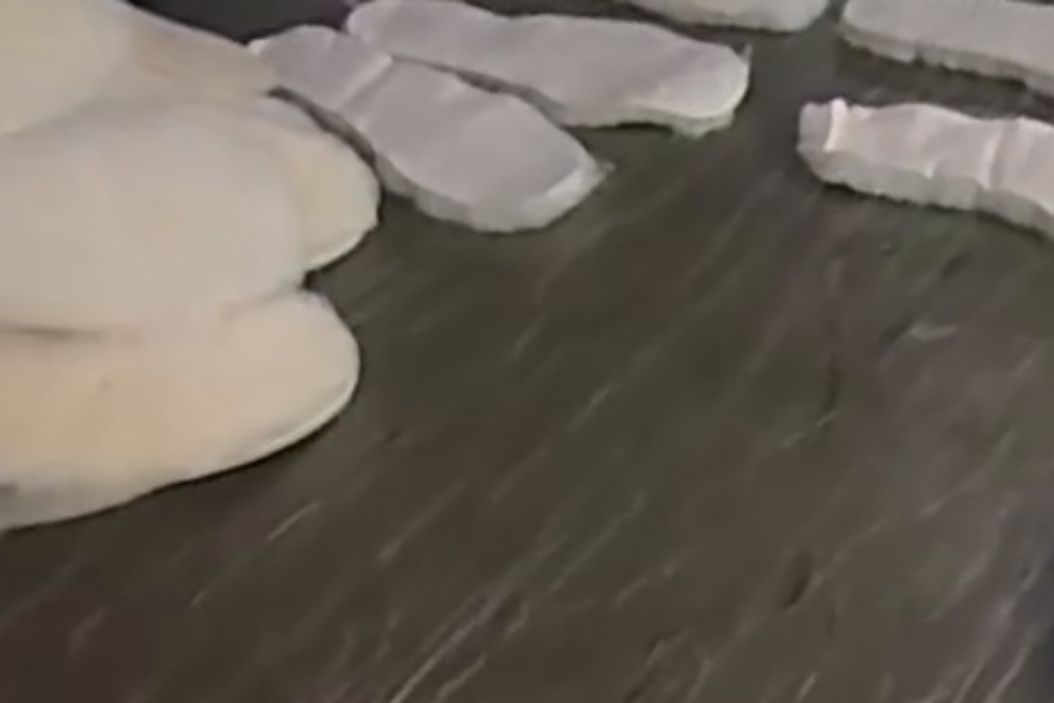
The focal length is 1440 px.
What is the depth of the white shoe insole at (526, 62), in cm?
91.1
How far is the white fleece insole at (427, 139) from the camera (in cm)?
85.0
